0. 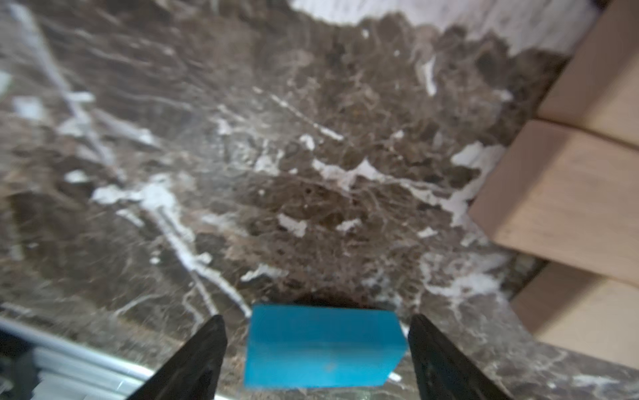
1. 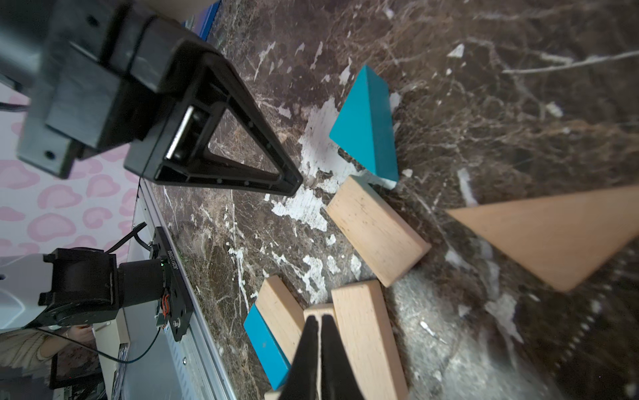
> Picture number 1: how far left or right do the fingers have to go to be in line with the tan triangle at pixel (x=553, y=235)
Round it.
Just about 7cm right.
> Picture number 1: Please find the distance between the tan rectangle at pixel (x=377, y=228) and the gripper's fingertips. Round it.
The tan rectangle at pixel (x=377, y=228) is 6cm away.
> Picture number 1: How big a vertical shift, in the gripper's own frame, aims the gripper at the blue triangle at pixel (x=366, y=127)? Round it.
Should be 7cm up.
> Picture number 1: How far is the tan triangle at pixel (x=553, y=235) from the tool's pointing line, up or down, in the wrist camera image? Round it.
Roughly 5cm up.
